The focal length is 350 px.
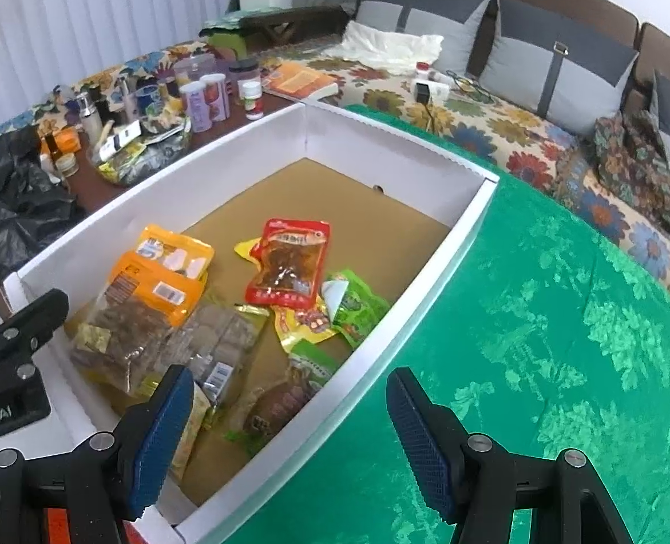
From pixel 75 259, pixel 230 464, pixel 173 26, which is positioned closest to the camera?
pixel 230 464

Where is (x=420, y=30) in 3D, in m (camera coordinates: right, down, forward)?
(0.364, -0.924, 1.108)

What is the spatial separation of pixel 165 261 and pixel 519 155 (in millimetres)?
855

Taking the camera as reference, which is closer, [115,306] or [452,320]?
[115,306]

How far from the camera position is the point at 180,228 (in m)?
0.440

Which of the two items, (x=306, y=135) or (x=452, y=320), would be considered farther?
(x=306, y=135)

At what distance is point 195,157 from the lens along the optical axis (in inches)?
16.32

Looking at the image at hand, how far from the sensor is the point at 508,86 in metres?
1.038

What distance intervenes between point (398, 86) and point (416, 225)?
78.9 centimetres

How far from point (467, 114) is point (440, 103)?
0.305 ft

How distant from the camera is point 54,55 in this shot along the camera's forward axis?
159.8 centimetres

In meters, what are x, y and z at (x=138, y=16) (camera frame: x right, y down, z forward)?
(-1.433, -2.035, 1.900)

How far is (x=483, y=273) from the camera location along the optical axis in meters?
0.415

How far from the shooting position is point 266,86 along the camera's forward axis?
0.969 metres

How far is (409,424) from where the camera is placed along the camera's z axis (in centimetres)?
9.6

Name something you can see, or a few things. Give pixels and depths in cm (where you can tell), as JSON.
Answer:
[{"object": "green cloth", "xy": [547, 388], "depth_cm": 31.5}, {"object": "white cardboard box", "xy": [411, 325]}, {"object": "orange packet", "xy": [148, 301], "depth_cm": 28.7}, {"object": "red packet", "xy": [290, 262], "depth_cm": 37.1}]

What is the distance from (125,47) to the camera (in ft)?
6.592

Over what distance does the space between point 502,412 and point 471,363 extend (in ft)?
0.200
